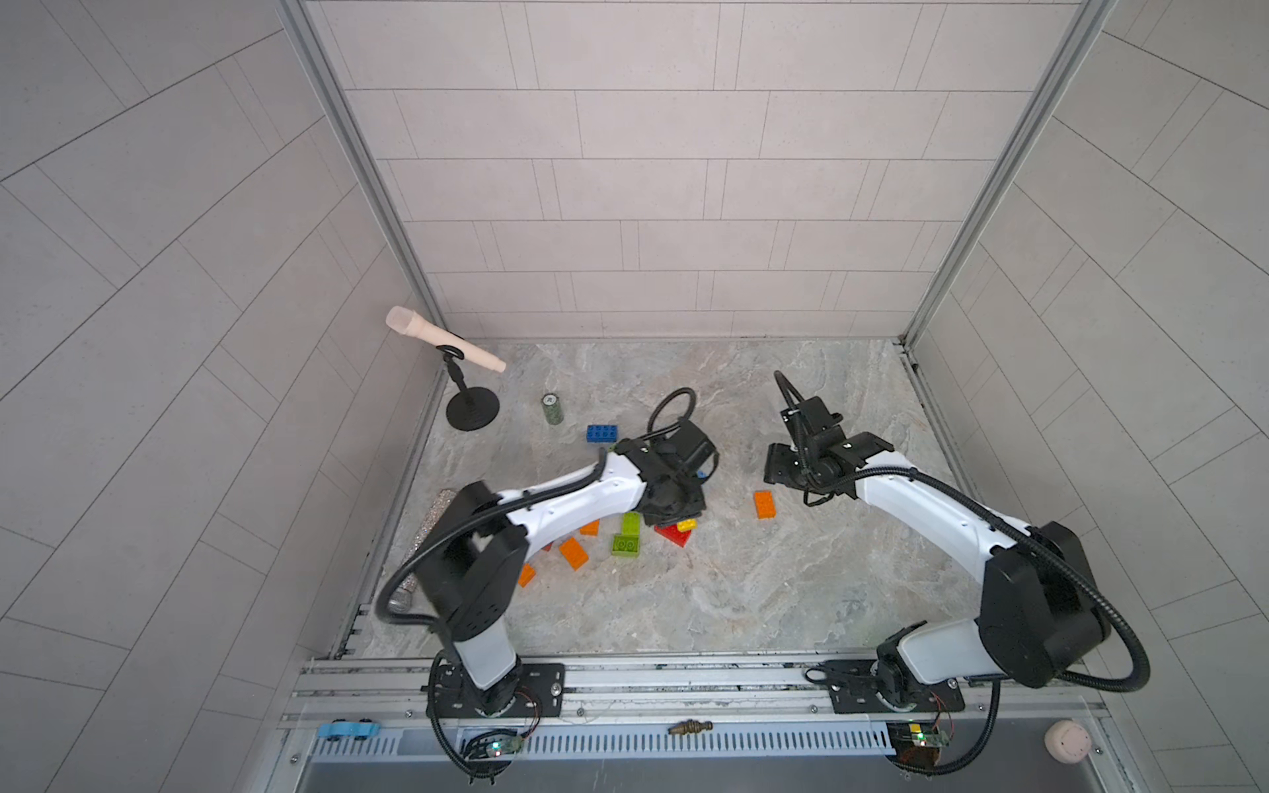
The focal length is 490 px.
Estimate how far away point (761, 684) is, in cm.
75.1
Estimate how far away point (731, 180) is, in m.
0.941
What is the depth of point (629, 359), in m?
1.176
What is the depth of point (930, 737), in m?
0.699
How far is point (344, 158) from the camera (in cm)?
86.1
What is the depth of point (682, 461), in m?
0.675
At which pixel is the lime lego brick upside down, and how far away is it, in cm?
(624, 544), 86.6 cm
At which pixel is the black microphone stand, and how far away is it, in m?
(473, 408), 1.059 m
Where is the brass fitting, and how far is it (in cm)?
(683, 726), 69.7 cm
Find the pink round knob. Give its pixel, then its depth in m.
(1064, 740), 0.672 m
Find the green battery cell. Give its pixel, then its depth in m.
(552, 408), 1.014 m
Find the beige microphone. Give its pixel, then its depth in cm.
(403, 318), 84.5 cm
